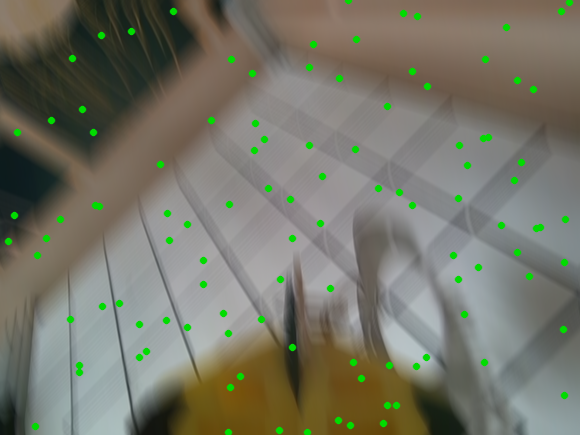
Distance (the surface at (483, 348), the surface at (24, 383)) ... 0.695 m.
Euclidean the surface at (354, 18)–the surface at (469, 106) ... 0.181 m.
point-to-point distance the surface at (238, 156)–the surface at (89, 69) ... 0.295 m.
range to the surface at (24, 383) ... 0.591 m.
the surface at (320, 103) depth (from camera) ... 0.532 m.
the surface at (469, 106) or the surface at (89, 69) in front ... The surface at (469, 106).
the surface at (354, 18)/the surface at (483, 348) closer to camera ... The surface at (483, 348).
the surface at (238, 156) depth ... 0.585 m.
